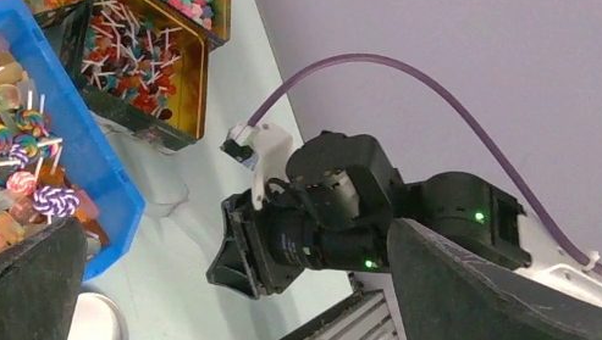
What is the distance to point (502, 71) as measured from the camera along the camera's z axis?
32.01 inches

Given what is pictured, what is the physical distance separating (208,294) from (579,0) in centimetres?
63.1

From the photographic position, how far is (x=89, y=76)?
55.9 centimetres

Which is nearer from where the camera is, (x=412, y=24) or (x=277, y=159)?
(x=277, y=159)

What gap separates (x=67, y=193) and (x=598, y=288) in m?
0.427

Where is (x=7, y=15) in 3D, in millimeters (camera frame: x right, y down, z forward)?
(-236, -125, 395)

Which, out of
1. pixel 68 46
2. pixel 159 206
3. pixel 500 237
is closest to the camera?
pixel 500 237

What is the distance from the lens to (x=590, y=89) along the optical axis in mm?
759

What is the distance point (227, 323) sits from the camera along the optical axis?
636 mm

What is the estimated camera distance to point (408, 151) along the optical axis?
90.2 cm

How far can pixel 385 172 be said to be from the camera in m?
0.397

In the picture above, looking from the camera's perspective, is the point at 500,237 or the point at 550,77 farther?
the point at 550,77

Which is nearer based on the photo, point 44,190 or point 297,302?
point 44,190

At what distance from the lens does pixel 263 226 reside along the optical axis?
18.20 inches

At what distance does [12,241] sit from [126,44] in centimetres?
29.8

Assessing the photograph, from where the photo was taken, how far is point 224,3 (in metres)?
0.774

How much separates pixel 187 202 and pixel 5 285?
0.556 m

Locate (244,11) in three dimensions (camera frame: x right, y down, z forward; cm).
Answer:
(-9.9, -27.4, 89.7)

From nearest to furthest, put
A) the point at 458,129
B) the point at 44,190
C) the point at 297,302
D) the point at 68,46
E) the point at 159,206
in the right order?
the point at 44,190 < the point at 68,46 < the point at 159,206 < the point at 297,302 < the point at 458,129

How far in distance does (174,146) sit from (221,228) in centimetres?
12.9

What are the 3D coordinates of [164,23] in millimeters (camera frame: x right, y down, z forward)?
(-181, -192, 670)

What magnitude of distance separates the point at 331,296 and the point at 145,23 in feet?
1.621

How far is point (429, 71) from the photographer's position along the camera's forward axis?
2.851ft
